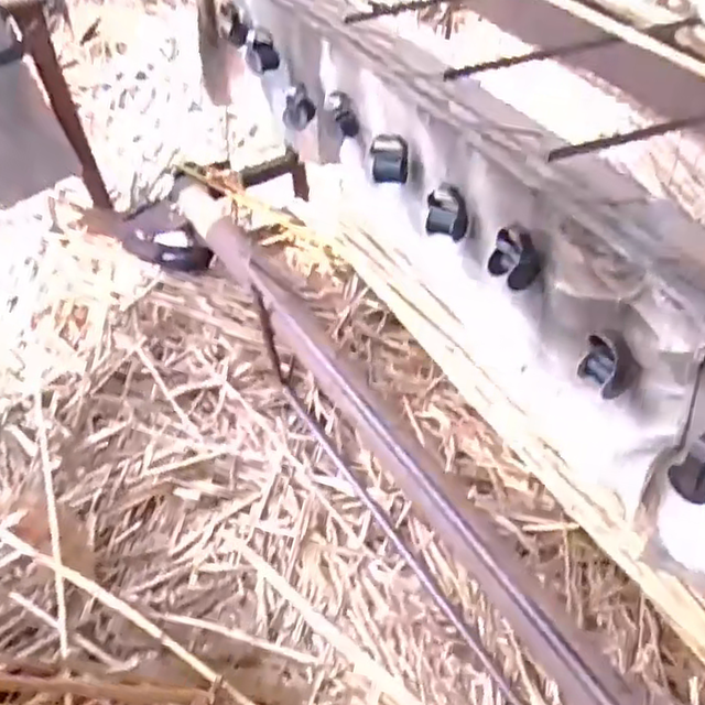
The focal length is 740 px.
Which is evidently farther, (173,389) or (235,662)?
(173,389)

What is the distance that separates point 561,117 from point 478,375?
0.630m

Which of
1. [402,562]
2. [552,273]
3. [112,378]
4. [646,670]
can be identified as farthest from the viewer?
[112,378]

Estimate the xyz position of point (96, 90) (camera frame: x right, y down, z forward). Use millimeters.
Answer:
(-863, -881, 2578)

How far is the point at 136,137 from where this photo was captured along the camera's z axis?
245.7 centimetres

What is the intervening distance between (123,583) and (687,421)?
0.955 meters

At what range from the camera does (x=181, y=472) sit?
1443mm

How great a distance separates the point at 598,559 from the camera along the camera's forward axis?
1.260 metres

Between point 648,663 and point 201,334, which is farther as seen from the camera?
point 201,334

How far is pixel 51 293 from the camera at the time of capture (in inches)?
64.69

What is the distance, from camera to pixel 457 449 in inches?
58.49

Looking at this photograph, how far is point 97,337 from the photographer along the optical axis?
159.0 cm

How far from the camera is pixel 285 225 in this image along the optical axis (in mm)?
1994

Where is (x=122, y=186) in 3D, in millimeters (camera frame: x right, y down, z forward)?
(-686, -495, 2270)

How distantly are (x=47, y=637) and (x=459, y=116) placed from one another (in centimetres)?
95.2

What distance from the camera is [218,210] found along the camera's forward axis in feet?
6.013

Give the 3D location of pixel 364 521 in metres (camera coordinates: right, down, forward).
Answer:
(0.022, 0.312, 1.349)

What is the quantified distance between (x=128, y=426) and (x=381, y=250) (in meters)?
0.670

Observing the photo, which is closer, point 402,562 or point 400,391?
point 402,562

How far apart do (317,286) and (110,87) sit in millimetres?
1389

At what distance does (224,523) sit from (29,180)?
90.6 centimetres

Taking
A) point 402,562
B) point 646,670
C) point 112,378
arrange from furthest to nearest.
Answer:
point 112,378
point 402,562
point 646,670

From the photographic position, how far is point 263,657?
1.167 m
